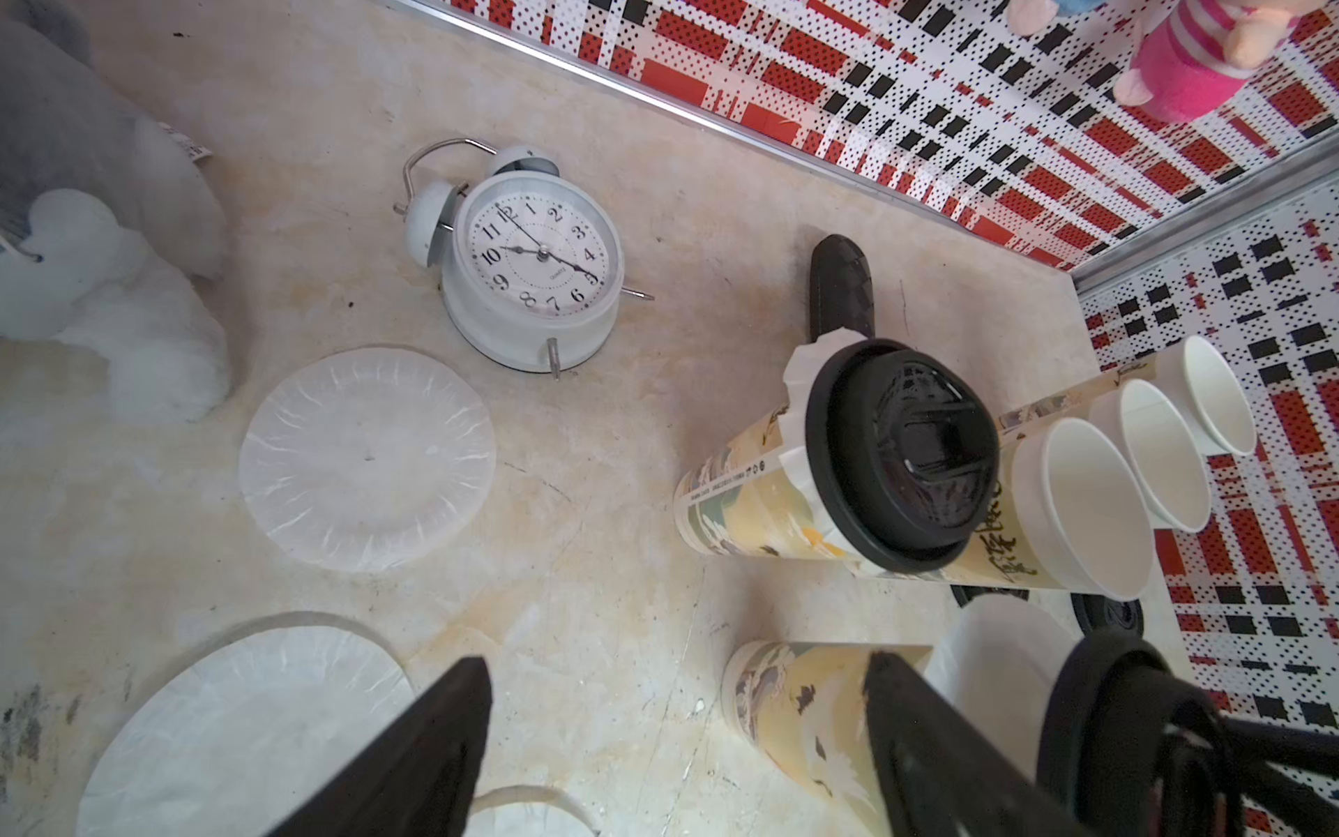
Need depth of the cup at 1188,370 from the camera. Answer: 33.7 cm
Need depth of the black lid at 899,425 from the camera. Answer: 17.7 cm
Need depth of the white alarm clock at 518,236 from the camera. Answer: 29.5 cm
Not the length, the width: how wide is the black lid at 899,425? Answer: 7.8 cm
